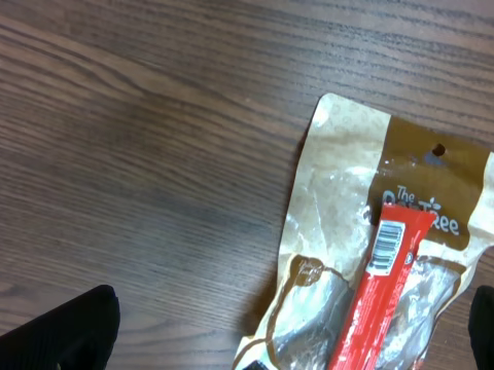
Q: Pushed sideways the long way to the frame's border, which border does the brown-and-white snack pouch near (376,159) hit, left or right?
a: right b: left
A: b
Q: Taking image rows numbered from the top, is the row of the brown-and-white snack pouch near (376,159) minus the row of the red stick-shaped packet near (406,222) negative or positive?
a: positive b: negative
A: b
